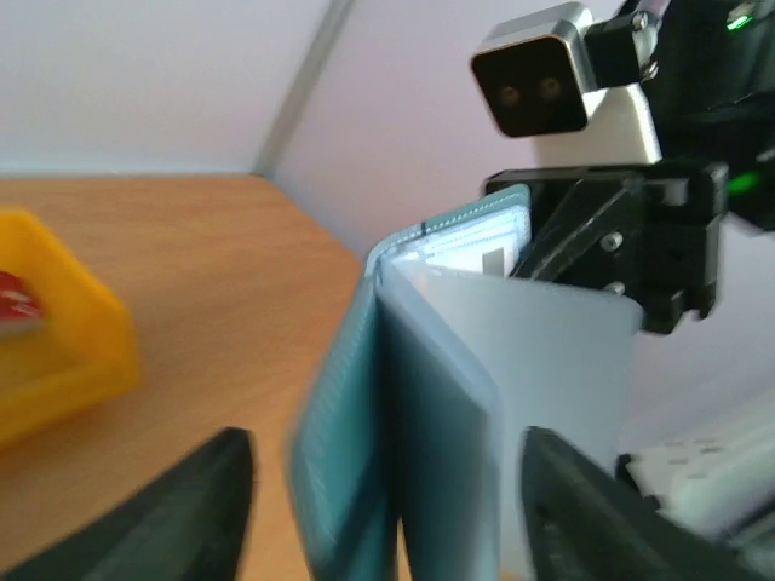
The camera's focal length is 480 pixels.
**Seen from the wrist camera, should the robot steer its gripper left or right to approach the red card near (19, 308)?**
left

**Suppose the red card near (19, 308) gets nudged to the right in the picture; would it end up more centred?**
yes

